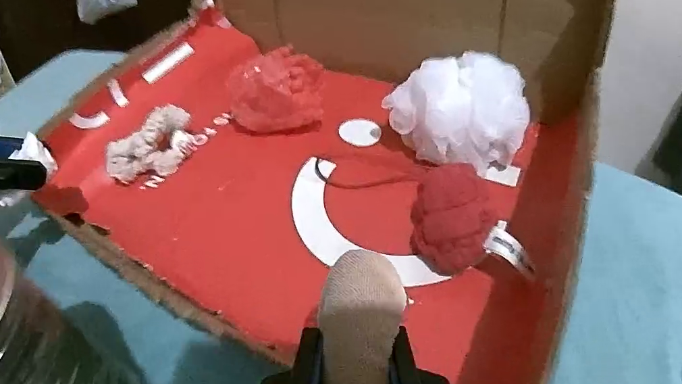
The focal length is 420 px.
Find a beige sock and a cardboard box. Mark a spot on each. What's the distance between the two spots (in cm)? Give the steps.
Beige sock: pixel (362, 301), depth ~ 10.6 cm
Cardboard box: pixel (371, 2), depth ~ 29.9 cm
Difference in the image plane ~ 20.4 cm
Depth difference = 29.9 - 10.6 = 19.3 cm
Distance = sqrt(difference in the image plane**2 + depth difference**2) = sqrt(20.4**2 + 19.3**2) = 28.1 cm
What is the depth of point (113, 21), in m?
1.17
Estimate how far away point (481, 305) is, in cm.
20.5
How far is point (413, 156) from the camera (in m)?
0.28
